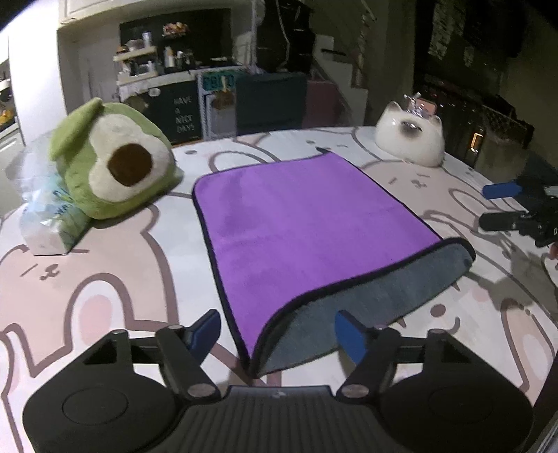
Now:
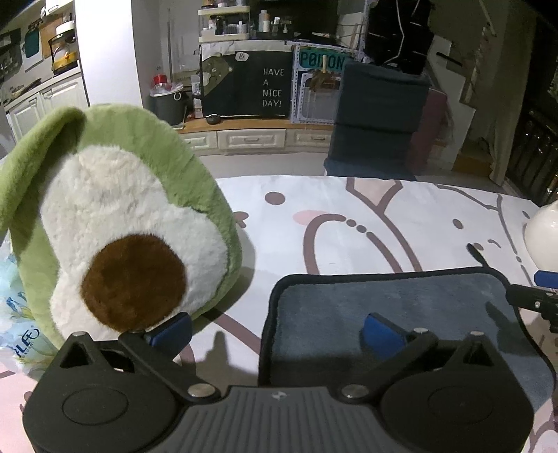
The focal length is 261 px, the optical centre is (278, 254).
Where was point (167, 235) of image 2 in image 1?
[144, 143]
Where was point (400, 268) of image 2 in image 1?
[265, 161]
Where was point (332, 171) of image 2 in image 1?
hidden
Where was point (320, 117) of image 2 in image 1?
[228, 131]
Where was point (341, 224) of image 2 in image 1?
[229, 153]
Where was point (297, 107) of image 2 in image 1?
[208, 127]
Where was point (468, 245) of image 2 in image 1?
[317, 148]
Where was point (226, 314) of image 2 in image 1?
[171, 191]
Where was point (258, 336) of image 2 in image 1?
[189, 193]
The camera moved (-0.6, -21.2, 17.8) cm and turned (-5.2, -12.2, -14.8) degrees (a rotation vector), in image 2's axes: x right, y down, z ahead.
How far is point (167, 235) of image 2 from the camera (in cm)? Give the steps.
In image 1: (144, 143)
Lens distortion: too large to triangulate
Depth: about 14.8 cm
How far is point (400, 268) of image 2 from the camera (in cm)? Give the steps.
In image 1: (265, 161)
Lens distortion: too large to triangulate
Depth: about 24.9 cm
